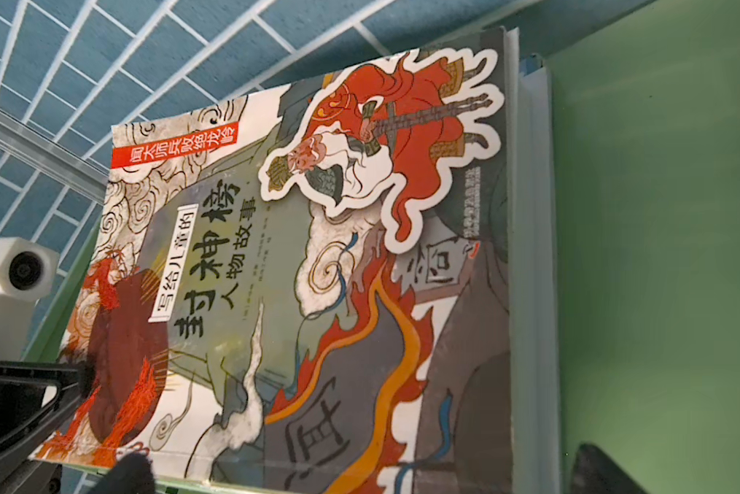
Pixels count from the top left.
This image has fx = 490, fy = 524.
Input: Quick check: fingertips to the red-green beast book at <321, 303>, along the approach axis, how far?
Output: About 3.7in along the axis.
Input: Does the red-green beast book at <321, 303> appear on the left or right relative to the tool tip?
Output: Pretty sure it's left.
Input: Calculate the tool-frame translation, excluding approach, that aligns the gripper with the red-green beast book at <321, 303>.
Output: It's 0.5in left and 1.5in down in the gripper's frame.
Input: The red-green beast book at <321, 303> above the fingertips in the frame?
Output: Yes.
